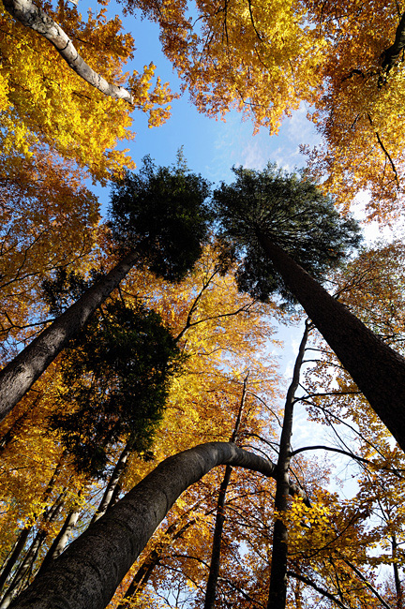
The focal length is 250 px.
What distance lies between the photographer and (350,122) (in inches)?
270

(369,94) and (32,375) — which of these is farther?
(369,94)

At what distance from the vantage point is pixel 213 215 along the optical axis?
952 cm

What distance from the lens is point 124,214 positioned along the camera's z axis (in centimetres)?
833

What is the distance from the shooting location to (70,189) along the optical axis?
853 centimetres

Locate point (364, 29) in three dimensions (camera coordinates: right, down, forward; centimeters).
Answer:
(383, -651, 589)

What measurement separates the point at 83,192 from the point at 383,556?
1170 cm

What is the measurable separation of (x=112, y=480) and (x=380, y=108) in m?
11.1

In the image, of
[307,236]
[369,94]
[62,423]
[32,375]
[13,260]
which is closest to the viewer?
[32,375]

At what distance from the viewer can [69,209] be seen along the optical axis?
8.23 meters

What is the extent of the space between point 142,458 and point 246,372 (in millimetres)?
5021

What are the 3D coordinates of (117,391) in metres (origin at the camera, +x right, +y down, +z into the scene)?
(-1.79, 1.83, 5.24)

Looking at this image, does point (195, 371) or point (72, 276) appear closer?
point (72, 276)

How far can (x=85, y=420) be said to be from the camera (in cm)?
512

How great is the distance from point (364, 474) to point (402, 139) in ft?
28.1

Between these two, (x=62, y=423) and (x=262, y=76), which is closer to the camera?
(x=62, y=423)

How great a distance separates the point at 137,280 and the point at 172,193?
379 centimetres

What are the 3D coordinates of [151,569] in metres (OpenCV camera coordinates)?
(-1.58, 8.20, 7.71)

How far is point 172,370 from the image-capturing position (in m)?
5.70

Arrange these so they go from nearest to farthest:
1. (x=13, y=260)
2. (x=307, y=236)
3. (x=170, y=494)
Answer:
(x=170, y=494)
(x=13, y=260)
(x=307, y=236)

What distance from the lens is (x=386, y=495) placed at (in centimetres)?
415

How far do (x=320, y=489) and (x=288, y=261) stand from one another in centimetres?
550

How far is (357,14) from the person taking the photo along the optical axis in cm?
578
